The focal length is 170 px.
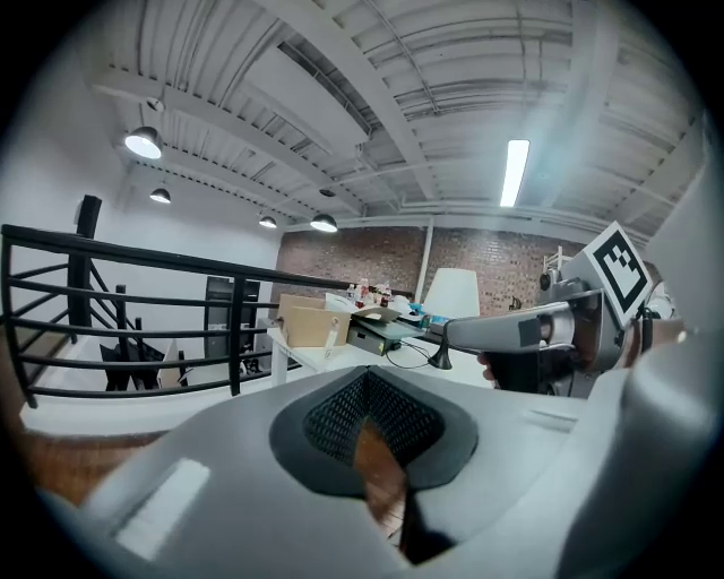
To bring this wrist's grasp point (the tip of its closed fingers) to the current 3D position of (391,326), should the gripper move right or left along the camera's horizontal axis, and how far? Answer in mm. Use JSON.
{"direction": "right", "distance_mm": 125}

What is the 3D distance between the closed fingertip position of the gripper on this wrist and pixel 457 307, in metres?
0.500

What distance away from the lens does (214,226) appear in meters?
4.033

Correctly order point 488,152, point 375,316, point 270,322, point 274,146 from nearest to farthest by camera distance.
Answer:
point 375,316, point 488,152, point 274,146, point 270,322

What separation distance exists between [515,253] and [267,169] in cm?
503.3

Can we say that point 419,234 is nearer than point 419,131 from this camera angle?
No

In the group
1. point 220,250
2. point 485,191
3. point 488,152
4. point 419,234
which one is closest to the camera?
point 488,152

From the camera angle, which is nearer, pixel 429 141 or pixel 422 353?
pixel 422 353

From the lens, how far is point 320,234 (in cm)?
500.0

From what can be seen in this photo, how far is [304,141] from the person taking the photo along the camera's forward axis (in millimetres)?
2132

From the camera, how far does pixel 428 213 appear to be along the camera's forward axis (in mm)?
3201

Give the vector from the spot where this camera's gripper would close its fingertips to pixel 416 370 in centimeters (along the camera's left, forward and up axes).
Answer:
(-17.6, 40.9, -23.0)

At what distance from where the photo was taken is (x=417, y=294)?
317.4 cm

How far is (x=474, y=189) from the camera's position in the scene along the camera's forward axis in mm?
2447

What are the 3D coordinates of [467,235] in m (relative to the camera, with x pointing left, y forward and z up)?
(-1.976, 2.819, 0.921)

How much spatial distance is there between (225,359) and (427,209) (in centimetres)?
351.7

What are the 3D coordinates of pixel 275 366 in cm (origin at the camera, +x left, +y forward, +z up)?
(36.3, 64.0, -34.7)

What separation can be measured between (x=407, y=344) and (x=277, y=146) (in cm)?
318.5

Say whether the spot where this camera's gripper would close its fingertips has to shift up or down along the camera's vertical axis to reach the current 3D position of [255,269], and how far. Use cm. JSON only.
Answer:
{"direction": "up", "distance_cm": 14.6}

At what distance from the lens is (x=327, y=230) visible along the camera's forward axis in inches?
125.15

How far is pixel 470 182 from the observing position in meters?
2.321

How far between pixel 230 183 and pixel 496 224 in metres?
5.588

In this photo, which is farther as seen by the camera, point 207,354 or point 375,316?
point 207,354

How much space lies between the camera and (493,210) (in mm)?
2434

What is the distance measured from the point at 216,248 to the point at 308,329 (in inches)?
225.40

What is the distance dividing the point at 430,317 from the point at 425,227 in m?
2.687

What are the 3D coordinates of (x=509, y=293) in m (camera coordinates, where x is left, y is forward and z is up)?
(-2.485, 2.342, -0.139)
